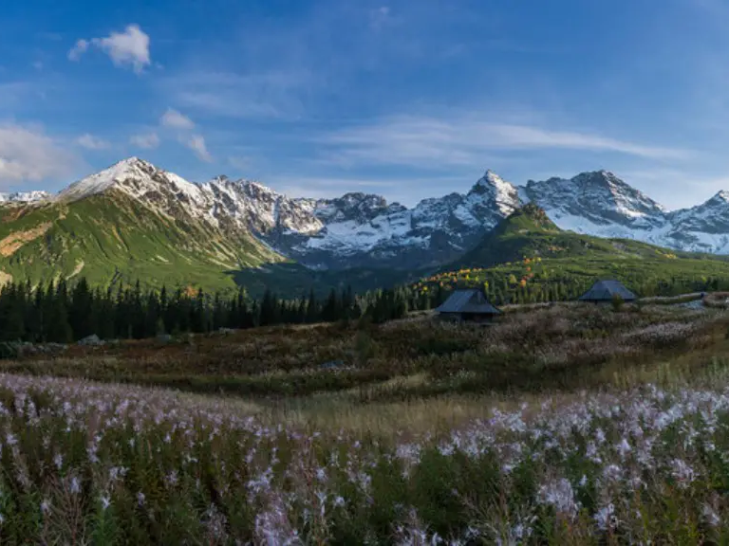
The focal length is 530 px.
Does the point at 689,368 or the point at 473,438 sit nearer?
the point at 473,438

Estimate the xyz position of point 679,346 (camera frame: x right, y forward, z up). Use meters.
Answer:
(14.21, 22.98, -3.34)

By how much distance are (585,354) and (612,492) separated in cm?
2086

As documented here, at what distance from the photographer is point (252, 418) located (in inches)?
361

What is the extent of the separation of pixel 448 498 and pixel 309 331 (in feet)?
201

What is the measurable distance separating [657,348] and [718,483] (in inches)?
869

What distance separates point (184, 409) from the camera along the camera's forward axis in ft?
34.2

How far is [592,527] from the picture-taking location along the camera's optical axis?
3.27 metres

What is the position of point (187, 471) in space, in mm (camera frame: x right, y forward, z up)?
(-1950, 5979, -2208)

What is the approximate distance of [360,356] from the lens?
39.3 meters

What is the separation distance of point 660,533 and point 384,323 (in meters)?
72.3

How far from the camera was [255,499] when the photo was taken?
180 inches

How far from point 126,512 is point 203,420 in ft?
13.7

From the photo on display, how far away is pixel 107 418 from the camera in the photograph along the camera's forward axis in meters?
8.30

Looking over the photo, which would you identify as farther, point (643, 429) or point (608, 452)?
point (643, 429)

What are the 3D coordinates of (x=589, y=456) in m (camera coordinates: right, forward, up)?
(2.12, 4.83, -1.73)

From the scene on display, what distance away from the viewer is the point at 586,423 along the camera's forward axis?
620cm

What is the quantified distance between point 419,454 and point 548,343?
2600 centimetres

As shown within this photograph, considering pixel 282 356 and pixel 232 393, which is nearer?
pixel 232 393

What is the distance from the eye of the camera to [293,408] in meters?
17.4

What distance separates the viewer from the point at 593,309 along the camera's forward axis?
203 feet

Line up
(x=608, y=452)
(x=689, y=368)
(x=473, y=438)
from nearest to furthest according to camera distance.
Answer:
(x=608, y=452) < (x=473, y=438) < (x=689, y=368)

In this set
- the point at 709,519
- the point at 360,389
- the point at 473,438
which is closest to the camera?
the point at 709,519
